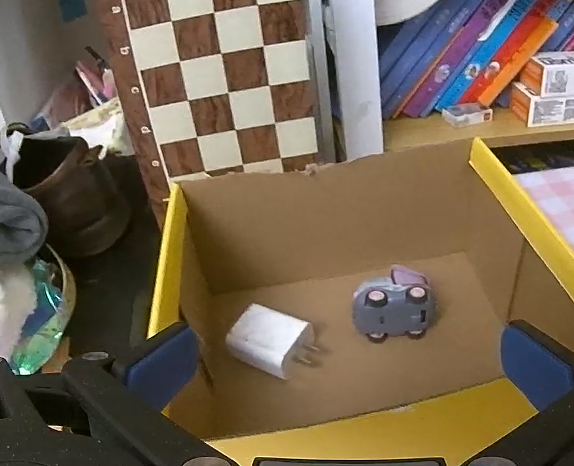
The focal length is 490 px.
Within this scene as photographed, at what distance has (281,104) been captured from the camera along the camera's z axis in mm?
358

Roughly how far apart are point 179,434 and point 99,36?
0.735 meters

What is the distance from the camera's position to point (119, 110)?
56.3cm

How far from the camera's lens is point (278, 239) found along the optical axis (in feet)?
1.286

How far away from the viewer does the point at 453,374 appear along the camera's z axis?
32.6 cm

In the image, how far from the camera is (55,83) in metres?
0.640

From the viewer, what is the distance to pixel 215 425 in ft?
1.050

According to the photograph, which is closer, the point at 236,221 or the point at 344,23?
the point at 236,221

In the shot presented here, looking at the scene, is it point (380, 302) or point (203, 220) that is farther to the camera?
point (203, 220)

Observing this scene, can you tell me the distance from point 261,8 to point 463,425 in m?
0.287

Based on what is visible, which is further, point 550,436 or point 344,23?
point 344,23

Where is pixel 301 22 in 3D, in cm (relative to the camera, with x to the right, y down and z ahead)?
(0.8, -14.8, 32.2)

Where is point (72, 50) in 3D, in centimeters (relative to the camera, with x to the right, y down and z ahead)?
(-34.5, -27.7, 67.6)

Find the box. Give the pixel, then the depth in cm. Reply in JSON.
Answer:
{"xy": [547, 240], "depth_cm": 26.0}

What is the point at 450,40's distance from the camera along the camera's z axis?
510mm

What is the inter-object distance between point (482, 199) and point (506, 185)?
0.049 meters

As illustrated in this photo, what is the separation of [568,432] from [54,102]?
689mm

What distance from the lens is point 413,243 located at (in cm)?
40.9
